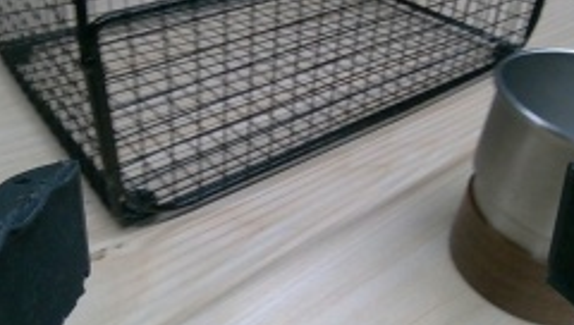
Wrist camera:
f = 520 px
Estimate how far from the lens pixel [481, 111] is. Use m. 0.336
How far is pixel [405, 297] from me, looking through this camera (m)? 0.213
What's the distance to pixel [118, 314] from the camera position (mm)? 197
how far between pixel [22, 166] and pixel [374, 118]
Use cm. 19.4
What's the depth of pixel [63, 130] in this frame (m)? 0.270
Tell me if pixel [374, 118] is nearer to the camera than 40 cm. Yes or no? Yes.
